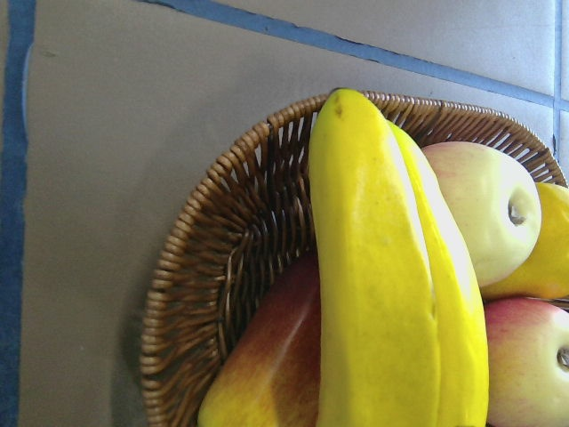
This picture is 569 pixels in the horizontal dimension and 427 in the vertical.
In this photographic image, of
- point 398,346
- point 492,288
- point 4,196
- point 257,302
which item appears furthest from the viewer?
point 492,288

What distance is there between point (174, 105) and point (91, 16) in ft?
0.170

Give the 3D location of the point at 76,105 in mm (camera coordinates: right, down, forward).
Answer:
(-93, -47, 182)

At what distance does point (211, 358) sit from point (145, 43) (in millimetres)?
157

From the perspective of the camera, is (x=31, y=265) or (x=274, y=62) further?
(x=274, y=62)

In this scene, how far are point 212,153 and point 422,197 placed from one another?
10.7 centimetres

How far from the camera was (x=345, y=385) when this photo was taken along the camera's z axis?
135mm

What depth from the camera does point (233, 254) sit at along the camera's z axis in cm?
21.3

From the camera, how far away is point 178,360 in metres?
0.177

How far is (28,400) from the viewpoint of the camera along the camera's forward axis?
6.85 inches

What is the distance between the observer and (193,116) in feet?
0.681

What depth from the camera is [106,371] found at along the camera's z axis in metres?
0.189

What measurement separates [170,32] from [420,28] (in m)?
0.174

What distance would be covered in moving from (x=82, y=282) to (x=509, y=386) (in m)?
0.232

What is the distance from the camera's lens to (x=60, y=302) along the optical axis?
180 millimetres

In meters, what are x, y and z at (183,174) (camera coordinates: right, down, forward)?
(-0.051, -0.019, 0.205)

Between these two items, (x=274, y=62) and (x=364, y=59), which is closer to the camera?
(x=274, y=62)

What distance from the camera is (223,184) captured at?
18.2 cm

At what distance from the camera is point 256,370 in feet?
0.571

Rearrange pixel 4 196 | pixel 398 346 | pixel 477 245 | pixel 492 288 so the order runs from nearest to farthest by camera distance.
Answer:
pixel 398 346 → pixel 4 196 → pixel 477 245 → pixel 492 288

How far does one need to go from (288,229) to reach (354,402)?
109 mm

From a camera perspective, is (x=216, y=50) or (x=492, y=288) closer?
(x=216, y=50)

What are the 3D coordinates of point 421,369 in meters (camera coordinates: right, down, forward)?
(0.046, 0.054, 0.140)
